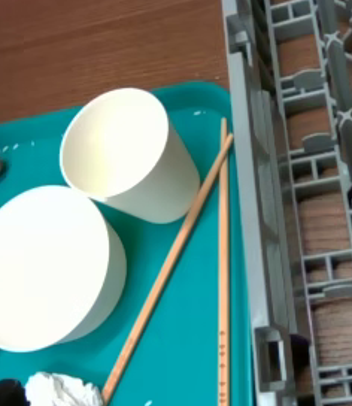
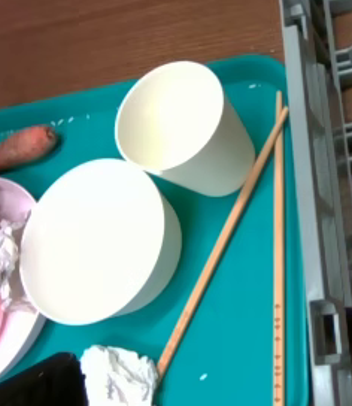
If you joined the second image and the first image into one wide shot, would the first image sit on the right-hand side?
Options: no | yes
yes
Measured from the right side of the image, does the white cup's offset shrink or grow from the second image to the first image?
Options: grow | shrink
grow
